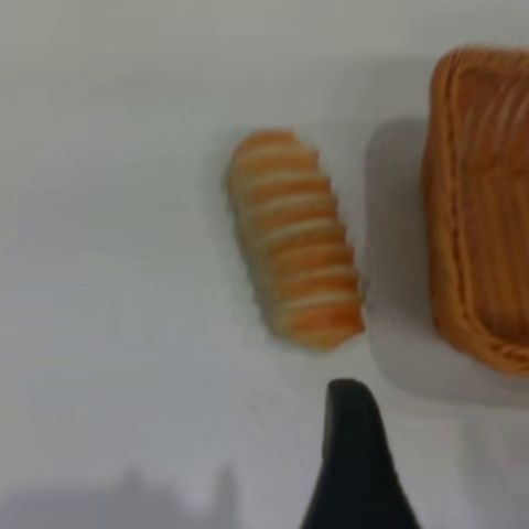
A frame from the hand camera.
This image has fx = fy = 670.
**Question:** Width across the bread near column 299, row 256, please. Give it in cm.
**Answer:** 5.6

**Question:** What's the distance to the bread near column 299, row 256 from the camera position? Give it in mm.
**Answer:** 353

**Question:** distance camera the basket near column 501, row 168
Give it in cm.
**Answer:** 43.7

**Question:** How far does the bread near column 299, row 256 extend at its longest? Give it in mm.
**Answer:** 127

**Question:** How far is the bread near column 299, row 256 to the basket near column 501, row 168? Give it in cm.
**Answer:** 17.1

